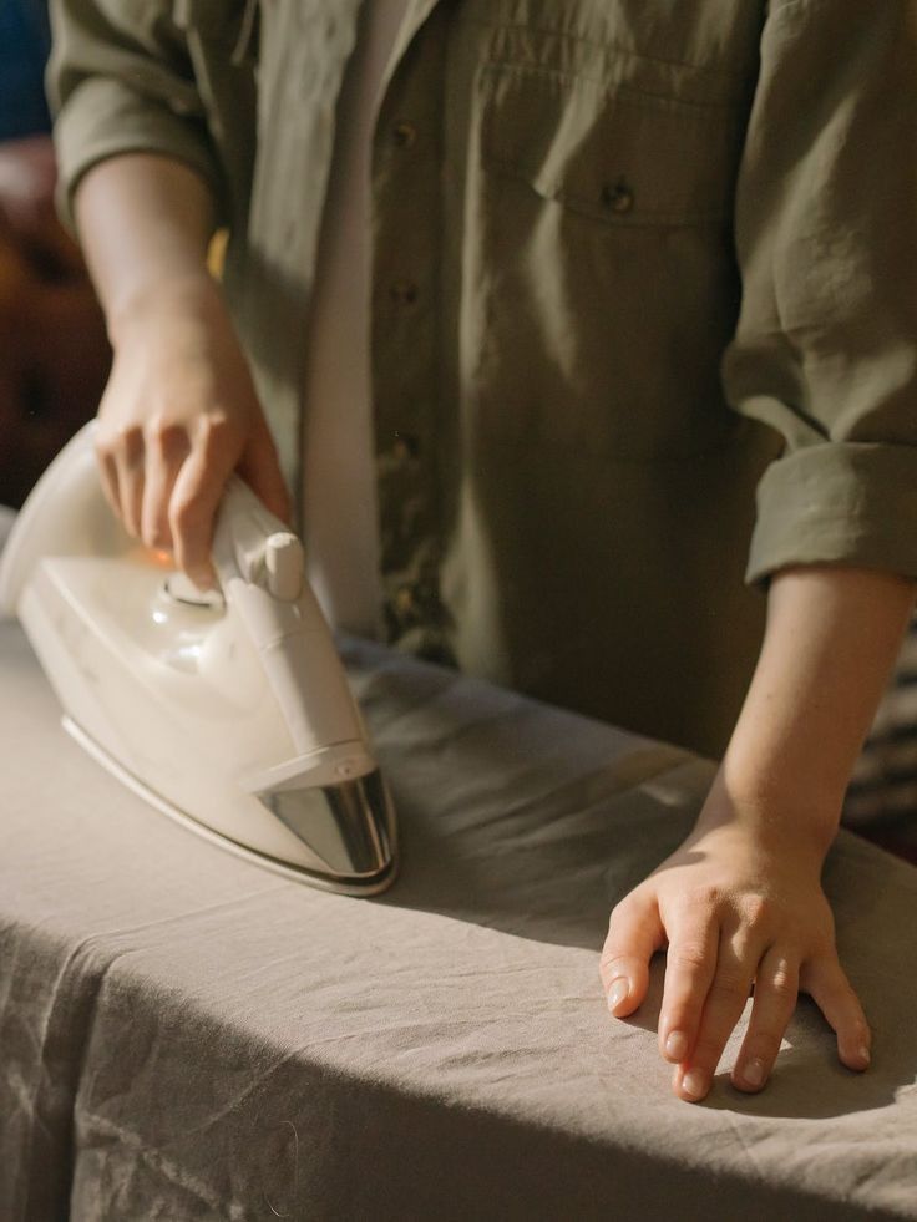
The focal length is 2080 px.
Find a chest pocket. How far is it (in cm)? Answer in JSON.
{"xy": [611, 147], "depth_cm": 119.9}
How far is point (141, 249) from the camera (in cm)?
129.3
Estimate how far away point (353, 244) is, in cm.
132.1
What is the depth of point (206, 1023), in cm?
96.8
